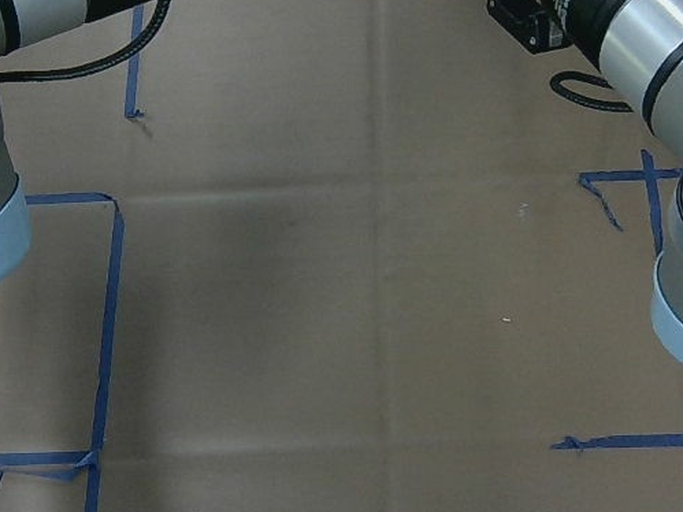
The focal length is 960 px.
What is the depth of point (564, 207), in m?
0.867
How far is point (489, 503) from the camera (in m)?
0.766
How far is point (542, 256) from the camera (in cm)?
84.6
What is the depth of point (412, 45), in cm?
94.8
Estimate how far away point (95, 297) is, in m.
0.857
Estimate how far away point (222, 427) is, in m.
0.800
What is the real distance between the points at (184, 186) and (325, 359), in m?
0.216
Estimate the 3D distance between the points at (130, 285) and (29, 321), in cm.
9.5
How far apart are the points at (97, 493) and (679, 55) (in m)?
0.590
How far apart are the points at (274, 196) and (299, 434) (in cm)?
22.1
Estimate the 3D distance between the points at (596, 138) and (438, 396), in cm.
28.6
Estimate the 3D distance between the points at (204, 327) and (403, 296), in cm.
17.6
